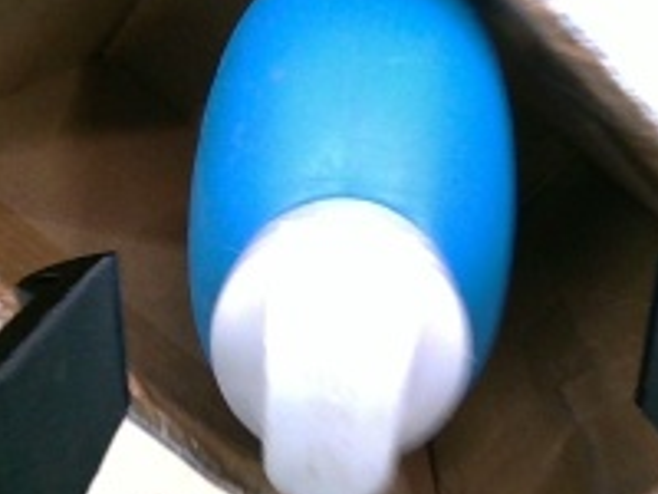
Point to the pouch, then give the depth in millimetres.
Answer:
The camera can't see the pouch from here.
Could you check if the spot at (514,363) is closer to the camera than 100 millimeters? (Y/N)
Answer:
N
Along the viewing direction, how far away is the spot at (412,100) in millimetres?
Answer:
The camera is 114 millimeters from the spot at (412,100).
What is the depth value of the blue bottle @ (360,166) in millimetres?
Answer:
Depth: 107 millimeters.
